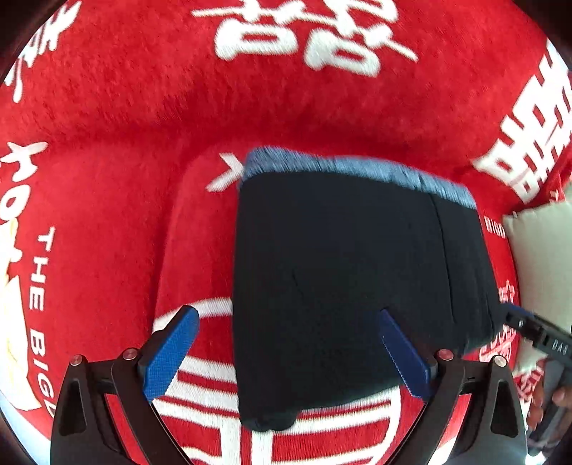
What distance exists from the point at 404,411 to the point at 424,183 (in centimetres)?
23.6

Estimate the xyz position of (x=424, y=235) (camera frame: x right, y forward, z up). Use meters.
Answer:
(0.118, 0.163, 0.006)

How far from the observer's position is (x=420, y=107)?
0.162 meters

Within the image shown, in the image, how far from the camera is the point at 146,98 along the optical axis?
0.146m

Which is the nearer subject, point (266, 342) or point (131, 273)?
point (266, 342)

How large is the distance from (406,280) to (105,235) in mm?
274

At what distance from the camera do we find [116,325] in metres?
0.148

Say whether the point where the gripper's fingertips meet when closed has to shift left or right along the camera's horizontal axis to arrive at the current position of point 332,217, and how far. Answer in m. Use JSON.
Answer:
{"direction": "right", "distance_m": 0.032}

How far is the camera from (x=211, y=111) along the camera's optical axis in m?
0.180

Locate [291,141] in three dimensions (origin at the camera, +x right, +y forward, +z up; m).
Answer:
(0.005, 0.232, 0.116)

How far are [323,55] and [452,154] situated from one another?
21.1 centimetres

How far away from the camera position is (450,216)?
0.572ft

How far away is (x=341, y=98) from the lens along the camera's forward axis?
6.63 inches

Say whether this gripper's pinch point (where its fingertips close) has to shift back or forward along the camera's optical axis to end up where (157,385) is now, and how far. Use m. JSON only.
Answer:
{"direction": "back", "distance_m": 0.070}

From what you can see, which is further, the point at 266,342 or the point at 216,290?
the point at 216,290

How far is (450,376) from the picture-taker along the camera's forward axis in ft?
0.164

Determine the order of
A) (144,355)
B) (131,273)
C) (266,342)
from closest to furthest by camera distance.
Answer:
(144,355) → (266,342) → (131,273)

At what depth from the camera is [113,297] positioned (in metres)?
0.154

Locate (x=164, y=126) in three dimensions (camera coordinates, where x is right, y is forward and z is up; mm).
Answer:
(-133, 186, 127)

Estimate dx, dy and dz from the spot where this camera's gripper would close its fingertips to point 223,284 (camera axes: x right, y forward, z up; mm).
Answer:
(-55, 54, -1)

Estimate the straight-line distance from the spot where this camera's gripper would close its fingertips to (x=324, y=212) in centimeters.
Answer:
6.5

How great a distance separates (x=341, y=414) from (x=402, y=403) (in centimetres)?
7.0

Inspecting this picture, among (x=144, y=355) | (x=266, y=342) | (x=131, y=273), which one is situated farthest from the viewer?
(x=131, y=273)

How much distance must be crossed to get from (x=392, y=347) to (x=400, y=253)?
0.088 meters

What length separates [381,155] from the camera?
244 millimetres

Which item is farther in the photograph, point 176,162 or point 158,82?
point 176,162

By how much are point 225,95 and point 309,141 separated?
10.8cm
